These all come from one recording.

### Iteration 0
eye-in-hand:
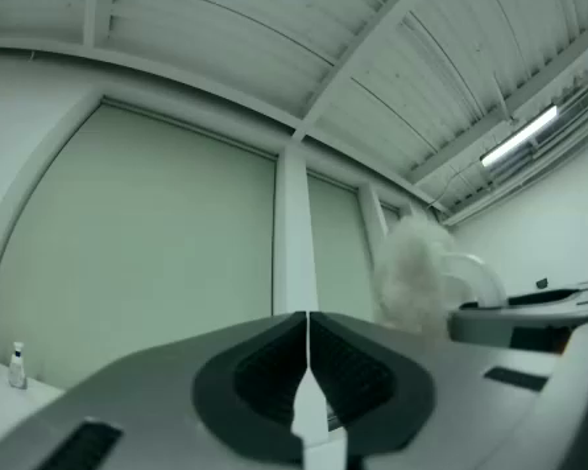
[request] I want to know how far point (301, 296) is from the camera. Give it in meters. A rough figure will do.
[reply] Depth: 1.2 metres.

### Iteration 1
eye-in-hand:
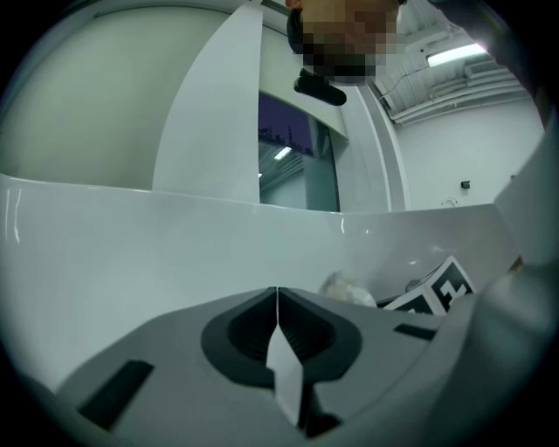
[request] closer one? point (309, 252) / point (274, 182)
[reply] Going with point (309, 252).
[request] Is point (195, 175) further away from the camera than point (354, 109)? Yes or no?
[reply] No.
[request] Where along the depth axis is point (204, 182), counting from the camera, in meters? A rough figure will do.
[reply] Looks like 0.2 metres.

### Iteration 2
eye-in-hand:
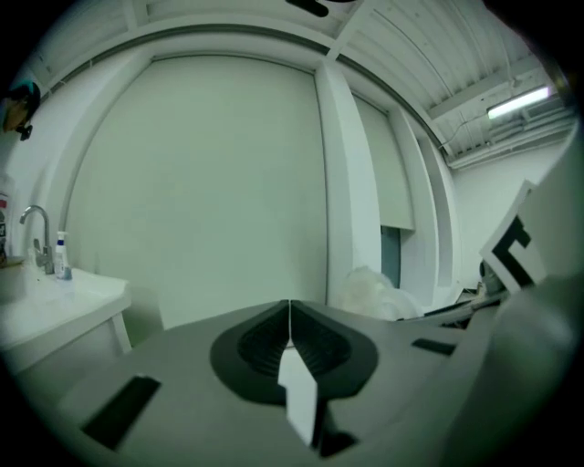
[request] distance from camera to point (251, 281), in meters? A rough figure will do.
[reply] About 0.6 metres.
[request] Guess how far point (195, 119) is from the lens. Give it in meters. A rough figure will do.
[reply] About 0.5 metres from the camera.
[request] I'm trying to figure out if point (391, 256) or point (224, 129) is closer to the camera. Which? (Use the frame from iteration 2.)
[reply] Point (224, 129) is closest.
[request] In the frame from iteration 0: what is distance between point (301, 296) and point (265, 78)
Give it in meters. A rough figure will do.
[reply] approx 1.7 metres
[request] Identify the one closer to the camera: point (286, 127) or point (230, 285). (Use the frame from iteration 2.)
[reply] Point (230, 285) is the nearer one.
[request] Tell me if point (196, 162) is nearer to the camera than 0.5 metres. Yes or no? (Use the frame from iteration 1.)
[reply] Yes.
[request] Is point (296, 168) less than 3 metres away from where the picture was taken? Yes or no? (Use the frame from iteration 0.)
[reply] Yes.
